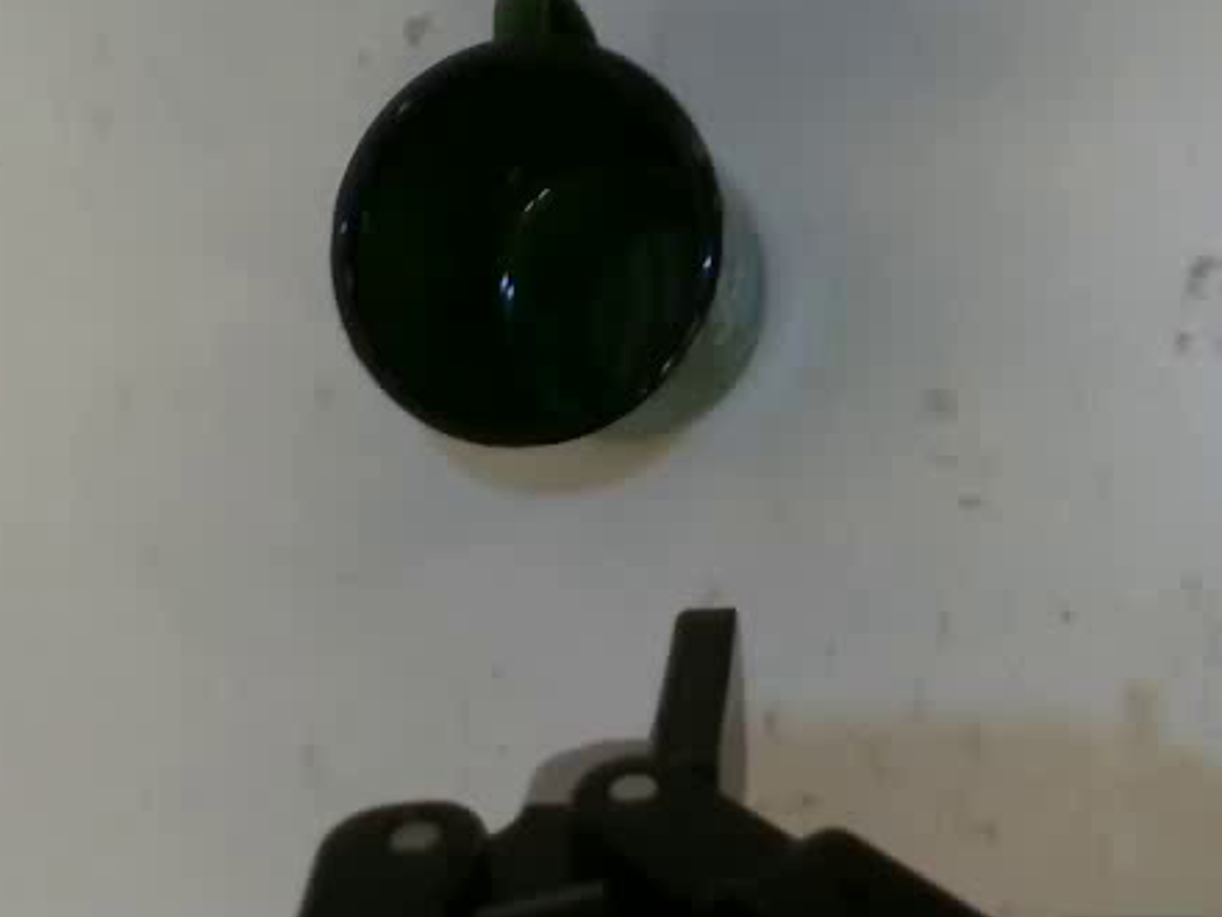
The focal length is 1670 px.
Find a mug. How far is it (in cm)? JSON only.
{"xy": [545, 254], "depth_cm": 44.8}
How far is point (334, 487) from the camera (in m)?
0.462
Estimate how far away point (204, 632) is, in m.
0.466
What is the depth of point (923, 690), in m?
0.421
